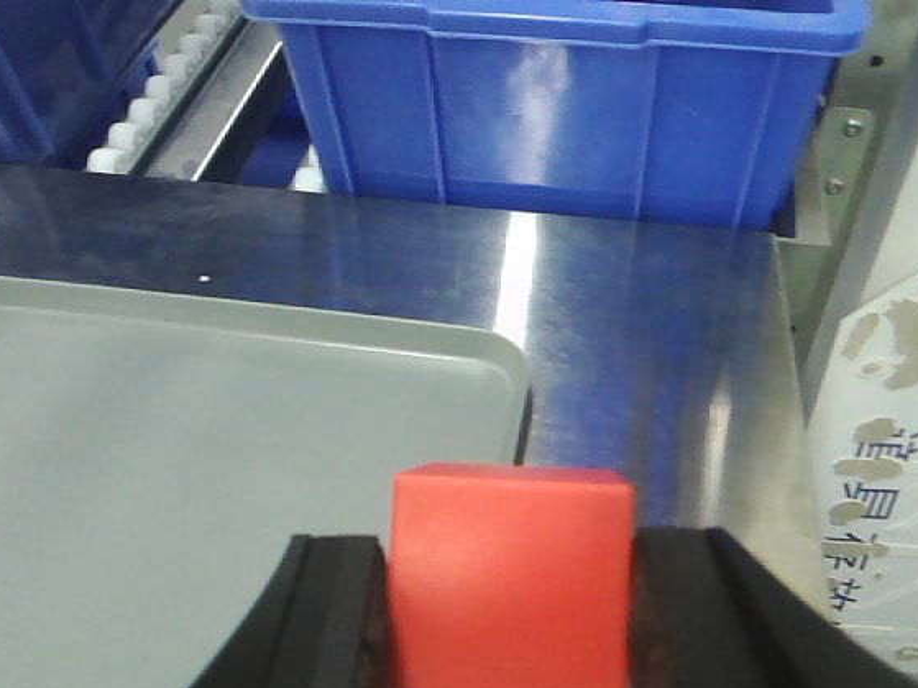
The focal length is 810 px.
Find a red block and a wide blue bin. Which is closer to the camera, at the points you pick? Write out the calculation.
Red block: pixel (508, 557), depth: about 10.8 cm
Wide blue bin: pixel (595, 107), depth: about 50.5 cm
Depths: 10.8 < 50.5
Closer to the camera: red block
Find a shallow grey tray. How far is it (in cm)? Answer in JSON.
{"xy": [168, 434], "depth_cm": 39.7}
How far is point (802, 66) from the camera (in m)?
0.468
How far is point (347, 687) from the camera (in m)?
0.084
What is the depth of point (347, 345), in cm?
44.4
